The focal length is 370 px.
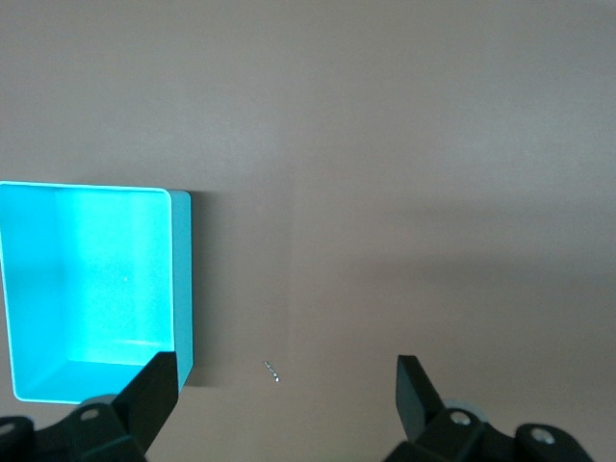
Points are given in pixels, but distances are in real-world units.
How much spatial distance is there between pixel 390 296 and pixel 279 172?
0.870 feet

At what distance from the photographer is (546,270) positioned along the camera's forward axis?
0.587 metres

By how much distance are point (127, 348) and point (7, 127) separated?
40.2 centimetres

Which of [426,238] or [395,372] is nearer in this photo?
[426,238]

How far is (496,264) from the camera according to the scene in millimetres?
588

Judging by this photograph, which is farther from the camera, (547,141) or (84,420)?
(547,141)

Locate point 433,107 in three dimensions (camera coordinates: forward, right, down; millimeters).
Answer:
(551, 182, -190)

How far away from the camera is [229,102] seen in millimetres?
561

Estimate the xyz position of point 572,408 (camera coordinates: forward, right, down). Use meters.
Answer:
(0.625, 0.441, 0.293)

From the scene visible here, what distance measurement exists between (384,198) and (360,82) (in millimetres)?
176

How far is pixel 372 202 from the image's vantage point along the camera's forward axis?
578mm

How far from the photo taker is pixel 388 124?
0.557 meters

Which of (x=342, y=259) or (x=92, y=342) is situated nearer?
(x=342, y=259)

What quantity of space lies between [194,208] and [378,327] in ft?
1.163

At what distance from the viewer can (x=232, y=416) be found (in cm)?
65.2

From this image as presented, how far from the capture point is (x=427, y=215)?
0.579m

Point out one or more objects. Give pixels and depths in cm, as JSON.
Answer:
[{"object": "teal bin", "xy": [184, 289], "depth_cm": 57.0}]

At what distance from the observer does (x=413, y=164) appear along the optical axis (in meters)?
0.566
